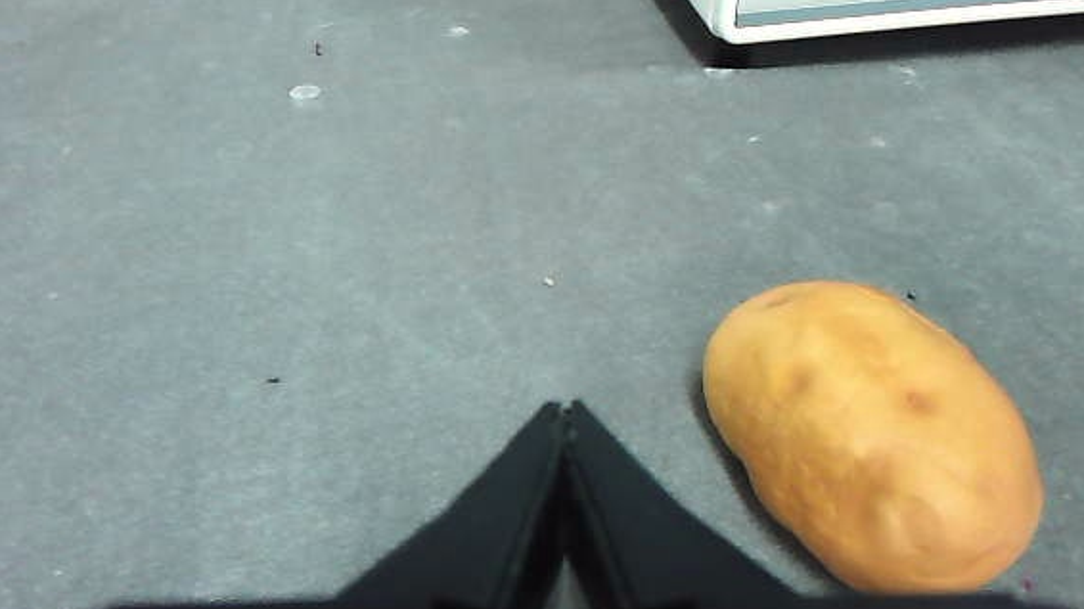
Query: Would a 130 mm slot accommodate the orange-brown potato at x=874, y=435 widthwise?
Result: Yes
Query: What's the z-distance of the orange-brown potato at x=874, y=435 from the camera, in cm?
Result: Depth: 19.4 cm.
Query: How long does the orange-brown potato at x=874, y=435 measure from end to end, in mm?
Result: Around 87 mm long.
